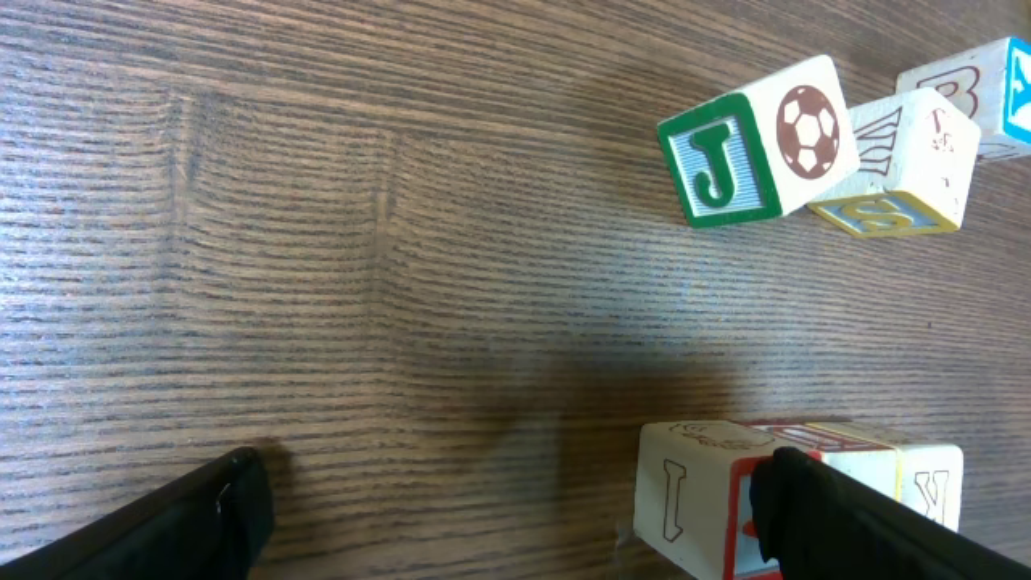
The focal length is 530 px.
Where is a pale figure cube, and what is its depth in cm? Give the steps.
Position in the image: (761, 145)
Edge pixels: (738, 88), (789, 212)
Apparent size = √((789 − 738)² + (212 − 88)²) = 134 px
Real size ≈ 2.9 cm
Depth = focal length × real size ÷ apparent size = 530 × 2.9 ÷ 134 = 11.5 cm
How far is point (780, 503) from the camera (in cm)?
9.2
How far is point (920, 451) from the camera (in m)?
0.14
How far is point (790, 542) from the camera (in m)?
0.09
